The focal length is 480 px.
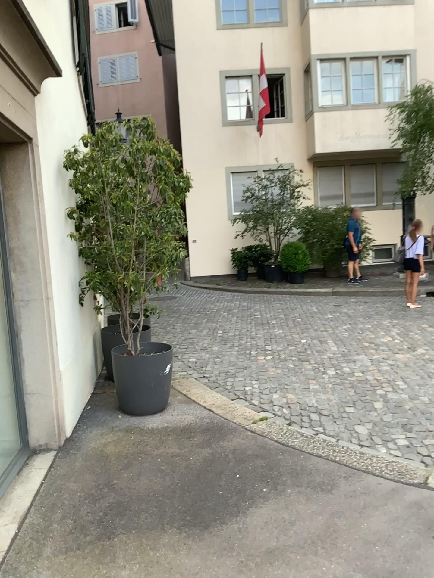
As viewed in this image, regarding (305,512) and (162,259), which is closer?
(305,512)

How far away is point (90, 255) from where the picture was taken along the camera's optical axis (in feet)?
15.5

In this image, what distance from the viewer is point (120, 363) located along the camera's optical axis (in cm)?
405

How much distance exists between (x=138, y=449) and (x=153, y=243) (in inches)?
67.6

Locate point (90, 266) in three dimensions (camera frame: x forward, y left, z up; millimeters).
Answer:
(4730, 1253, 205)

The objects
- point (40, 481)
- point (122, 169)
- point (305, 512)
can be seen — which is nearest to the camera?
point (305, 512)

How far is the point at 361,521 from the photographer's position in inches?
97.4

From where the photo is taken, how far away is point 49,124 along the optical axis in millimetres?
3730

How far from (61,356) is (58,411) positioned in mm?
391

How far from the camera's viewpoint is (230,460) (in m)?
3.20

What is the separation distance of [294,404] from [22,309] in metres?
2.40

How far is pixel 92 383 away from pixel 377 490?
304 centimetres

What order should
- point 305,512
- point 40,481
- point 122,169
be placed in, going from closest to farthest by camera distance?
point 305,512, point 40,481, point 122,169

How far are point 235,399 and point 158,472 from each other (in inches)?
58.2

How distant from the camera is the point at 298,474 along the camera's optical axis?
9.84 ft

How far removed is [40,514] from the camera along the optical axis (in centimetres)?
260

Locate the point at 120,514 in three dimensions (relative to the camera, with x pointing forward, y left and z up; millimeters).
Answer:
(2574, 525, -1219)

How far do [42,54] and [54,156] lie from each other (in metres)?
0.82

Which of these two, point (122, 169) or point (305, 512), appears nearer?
point (305, 512)

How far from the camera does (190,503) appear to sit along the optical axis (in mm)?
2670

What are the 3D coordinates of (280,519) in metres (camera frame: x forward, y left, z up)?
(2.50, -0.32, -1.21)

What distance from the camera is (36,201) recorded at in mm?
3314
